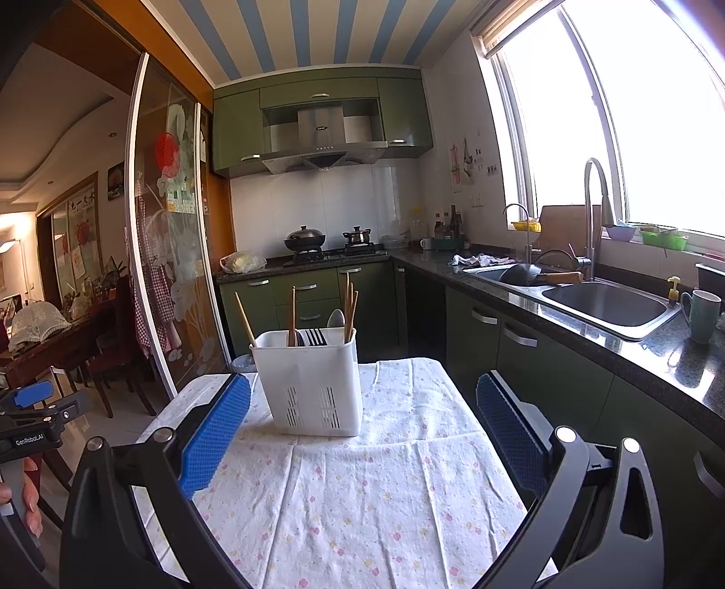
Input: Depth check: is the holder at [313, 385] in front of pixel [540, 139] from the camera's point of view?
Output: Yes.
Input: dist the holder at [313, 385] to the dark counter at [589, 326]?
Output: The distance is about 0.55 meters.
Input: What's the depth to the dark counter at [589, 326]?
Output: I'd say 0.43 meters.
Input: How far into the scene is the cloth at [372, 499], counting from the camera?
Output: Depth: 0.27 meters.
